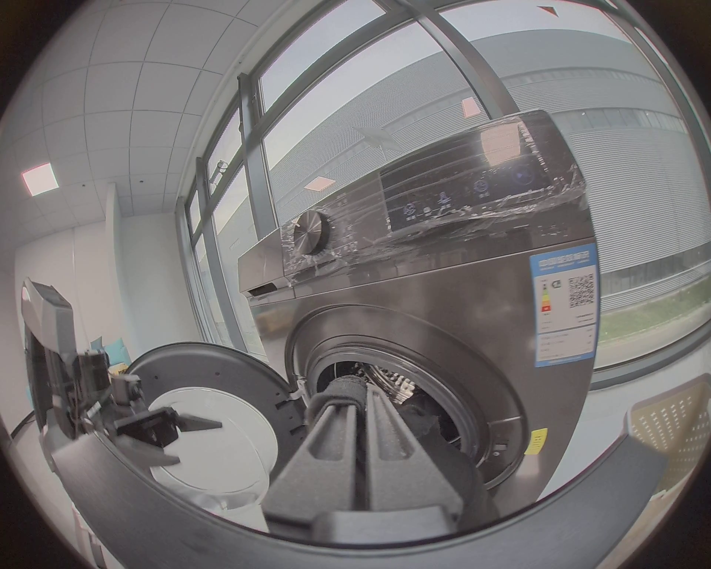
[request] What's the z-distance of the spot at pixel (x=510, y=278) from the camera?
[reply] Maybe 13.8 cm.
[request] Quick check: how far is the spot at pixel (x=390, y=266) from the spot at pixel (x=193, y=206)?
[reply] 371.5 cm or so.
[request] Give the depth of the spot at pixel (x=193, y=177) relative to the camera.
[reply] 216.2 cm or so.
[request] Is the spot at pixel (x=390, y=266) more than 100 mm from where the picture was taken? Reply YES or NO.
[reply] YES
